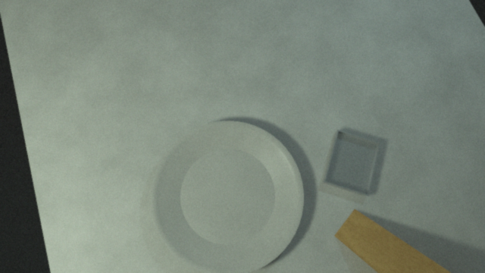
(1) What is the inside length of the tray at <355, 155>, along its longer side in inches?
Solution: 3
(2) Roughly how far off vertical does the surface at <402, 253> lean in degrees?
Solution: 63
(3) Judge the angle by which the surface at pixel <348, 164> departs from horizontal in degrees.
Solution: 0
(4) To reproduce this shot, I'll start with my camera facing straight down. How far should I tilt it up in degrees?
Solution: 14
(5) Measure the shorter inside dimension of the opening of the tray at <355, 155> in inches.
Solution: 2
